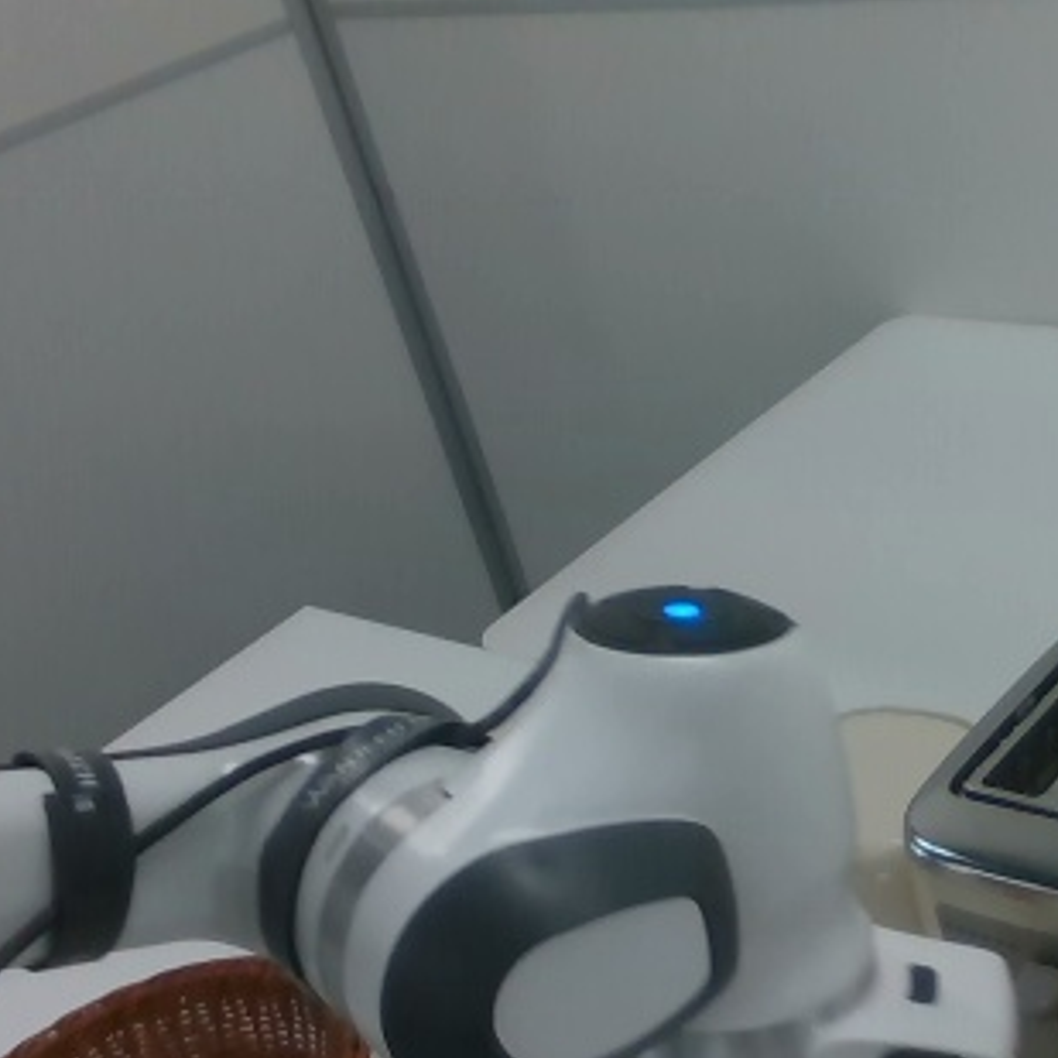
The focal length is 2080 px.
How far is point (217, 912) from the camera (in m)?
0.67
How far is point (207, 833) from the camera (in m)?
0.66
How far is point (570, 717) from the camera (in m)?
0.61
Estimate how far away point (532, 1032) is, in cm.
59.4
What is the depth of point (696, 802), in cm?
62.1
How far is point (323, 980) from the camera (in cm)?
62.2
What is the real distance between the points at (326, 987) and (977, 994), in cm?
21.4
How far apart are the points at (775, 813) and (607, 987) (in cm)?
7.6
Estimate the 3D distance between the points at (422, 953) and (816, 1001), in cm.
14.3
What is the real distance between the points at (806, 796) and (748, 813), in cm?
2.1
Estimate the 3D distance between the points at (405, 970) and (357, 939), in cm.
2.2
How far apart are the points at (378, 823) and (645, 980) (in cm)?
9.2
